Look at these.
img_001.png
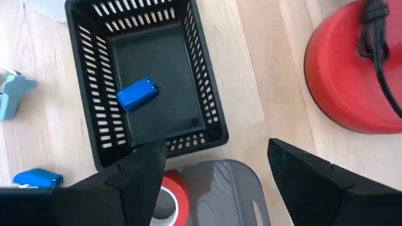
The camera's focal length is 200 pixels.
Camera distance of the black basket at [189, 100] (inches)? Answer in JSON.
{"result_in": 9}

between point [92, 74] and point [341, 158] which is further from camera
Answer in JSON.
{"result": "point [341, 158]"}

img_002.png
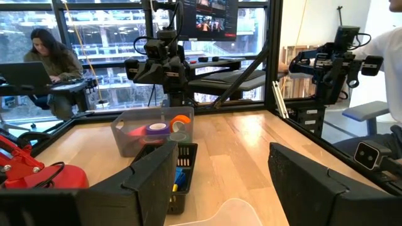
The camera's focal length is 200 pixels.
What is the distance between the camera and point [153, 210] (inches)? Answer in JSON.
{"result_in": 3}

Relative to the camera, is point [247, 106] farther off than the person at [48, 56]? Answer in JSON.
{"result": false}

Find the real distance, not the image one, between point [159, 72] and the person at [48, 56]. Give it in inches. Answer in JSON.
{"result_in": 93}

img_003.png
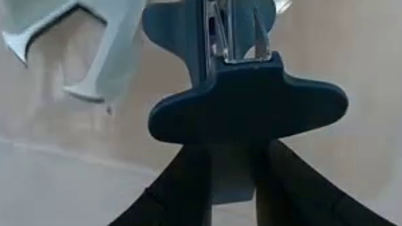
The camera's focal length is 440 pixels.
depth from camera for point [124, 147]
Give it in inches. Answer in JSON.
{"result_in": 7}

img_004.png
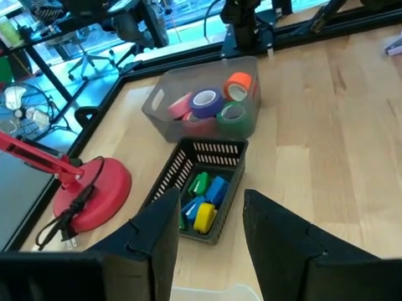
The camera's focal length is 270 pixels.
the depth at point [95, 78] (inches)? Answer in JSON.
{"result_in": 131}

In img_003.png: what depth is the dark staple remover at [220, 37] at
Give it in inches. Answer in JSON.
{"result_in": 4}

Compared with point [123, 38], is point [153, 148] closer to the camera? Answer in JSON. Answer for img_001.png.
{"result": true}

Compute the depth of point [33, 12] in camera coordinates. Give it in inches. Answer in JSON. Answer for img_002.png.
{"result_in": 116}

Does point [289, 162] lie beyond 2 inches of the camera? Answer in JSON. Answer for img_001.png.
{"result": true}

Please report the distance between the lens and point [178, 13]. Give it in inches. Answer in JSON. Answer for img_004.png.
{"result_in": 120}

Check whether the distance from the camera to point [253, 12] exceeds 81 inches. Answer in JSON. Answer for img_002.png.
{"result": true}

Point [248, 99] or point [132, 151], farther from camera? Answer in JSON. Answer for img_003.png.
{"result": "point [132, 151]"}

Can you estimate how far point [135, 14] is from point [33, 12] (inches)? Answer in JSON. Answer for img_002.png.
{"result_in": 56}

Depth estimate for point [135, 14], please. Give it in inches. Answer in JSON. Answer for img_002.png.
{"result_in": 126}

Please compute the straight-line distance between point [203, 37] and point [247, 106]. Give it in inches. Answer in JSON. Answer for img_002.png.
{"result_in": 28}

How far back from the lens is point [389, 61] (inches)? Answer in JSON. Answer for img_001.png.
{"result_in": 8}

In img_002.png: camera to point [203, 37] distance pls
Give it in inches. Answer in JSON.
{"result_in": 51}

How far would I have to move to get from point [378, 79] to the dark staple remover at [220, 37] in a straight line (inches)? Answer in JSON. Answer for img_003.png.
{"result_in": 4}

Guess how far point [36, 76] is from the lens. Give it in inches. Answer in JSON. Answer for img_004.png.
{"result_in": 135}

